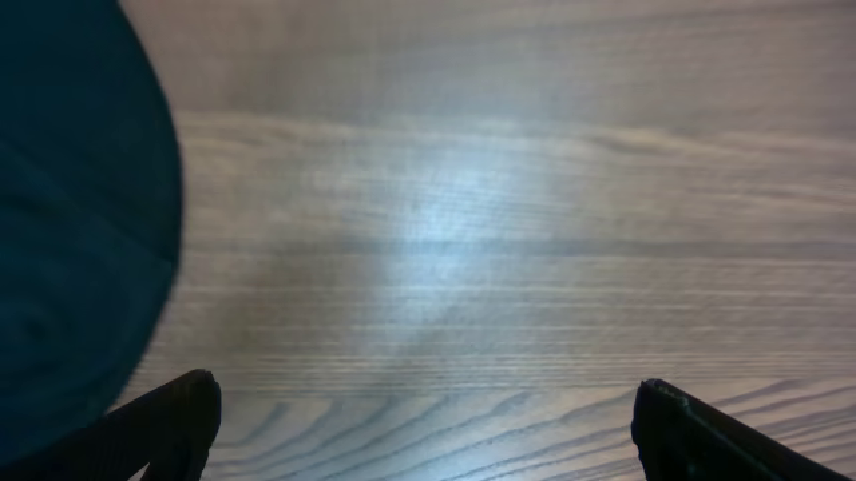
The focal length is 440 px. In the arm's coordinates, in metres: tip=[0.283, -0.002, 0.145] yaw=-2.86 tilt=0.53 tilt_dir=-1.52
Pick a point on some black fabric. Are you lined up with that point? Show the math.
Black fabric: pixel (90, 171)
Spot straight below the gripper: (392, 315)
Offset right in the picture ~ -0.162 m
Offset up in the picture ~ 0.077 m
Picture right, in the arm's axes = (cos(yaw), sin(yaw)) = (cos(-2.86), sin(-2.86)) = (-0.961, -0.278)
Picture up, in the arm's axes = (-sin(yaw), cos(yaw)) = (0.278, -0.961)
Move = offset right * picture right + offset up * picture up = -0.162 * (-0.961, -0.278) + 0.077 * (0.278, -0.961) = (0.177, -0.029) m
New position = tip + move = (0.283, -0.002) + (0.177, -0.029) = (0.460, -0.031) m
Length of the move = sqrt(0.177**2 + (-0.029)**2) = 0.179 m
Lined up (within 0.02 m)? 0.179 >= 0.02, so no
